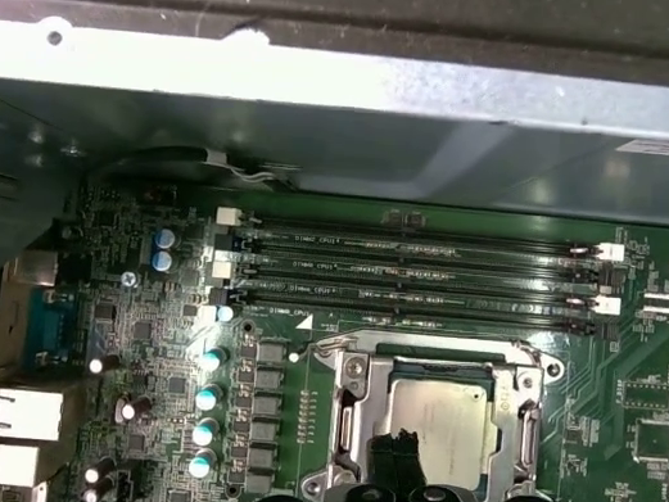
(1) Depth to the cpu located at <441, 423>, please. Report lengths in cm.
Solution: 19.9
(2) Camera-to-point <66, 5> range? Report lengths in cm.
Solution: 6.1
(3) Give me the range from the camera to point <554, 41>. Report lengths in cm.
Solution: 6.0
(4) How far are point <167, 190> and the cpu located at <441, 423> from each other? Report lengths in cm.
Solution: 14.4
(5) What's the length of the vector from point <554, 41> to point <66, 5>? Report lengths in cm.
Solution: 5.9
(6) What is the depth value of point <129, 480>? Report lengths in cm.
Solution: 20.0
